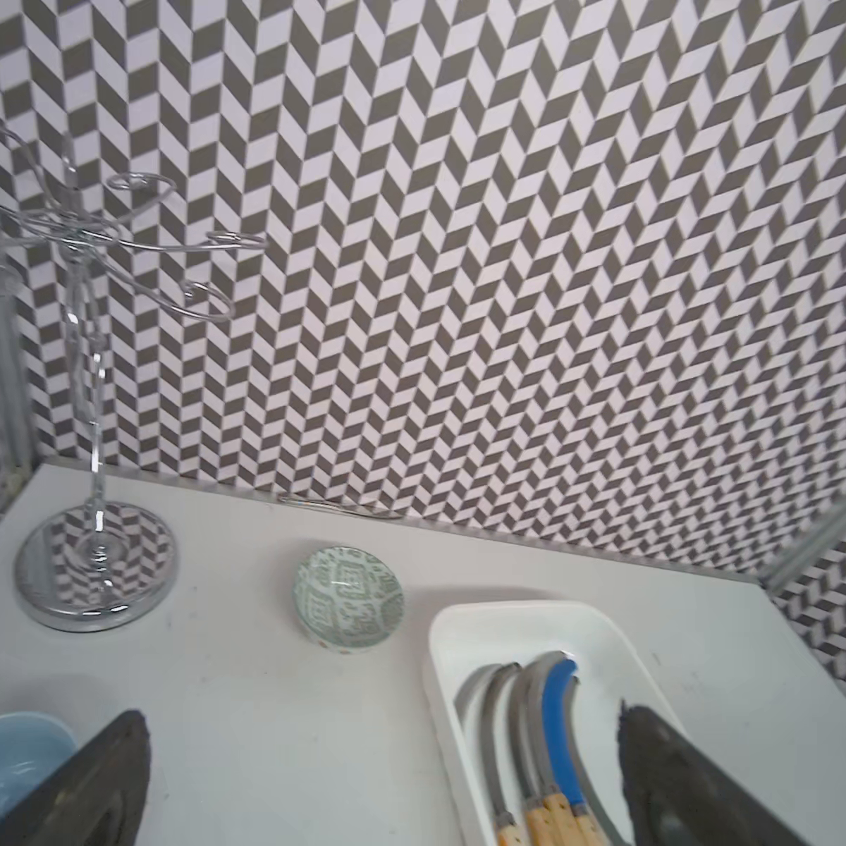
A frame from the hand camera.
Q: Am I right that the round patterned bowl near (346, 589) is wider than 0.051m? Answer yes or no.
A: yes
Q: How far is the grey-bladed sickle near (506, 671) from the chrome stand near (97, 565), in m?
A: I'd say 0.459m.
